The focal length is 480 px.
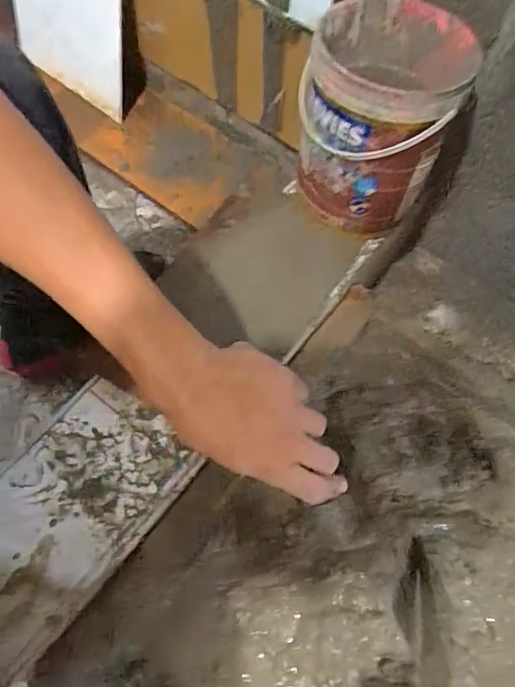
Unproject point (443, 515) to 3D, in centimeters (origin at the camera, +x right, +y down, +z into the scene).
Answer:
(20.6, 19.0, 52.5)

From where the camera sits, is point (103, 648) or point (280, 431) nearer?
point (280, 431)

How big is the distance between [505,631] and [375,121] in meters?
0.532

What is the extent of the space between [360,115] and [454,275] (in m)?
0.372

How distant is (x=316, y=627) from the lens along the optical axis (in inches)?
19.70

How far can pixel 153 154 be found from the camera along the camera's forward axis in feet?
3.462

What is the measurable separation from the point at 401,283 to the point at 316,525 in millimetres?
458

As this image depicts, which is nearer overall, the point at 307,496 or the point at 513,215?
the point at 307,496

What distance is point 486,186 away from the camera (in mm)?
690

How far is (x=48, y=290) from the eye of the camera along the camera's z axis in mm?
312

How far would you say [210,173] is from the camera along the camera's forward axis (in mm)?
1012

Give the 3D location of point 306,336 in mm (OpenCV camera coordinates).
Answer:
(62, -8, 613)

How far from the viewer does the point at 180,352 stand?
0.316m

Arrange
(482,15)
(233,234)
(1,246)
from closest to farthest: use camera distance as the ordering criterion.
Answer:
(1,246) → (482,15) → (233,234)

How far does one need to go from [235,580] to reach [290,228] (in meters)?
0.461

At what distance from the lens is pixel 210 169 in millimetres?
1012

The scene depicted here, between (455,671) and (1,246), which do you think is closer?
(1,246)

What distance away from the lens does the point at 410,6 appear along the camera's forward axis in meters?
0.576

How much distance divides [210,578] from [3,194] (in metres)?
0.458

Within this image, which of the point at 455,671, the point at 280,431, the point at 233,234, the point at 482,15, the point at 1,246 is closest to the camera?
the point at 1,246

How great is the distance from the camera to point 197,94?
102.9 centimetres

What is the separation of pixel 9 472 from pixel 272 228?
1.473 feet

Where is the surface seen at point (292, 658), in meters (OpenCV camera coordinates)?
(0.038, 0.340, 0.508)
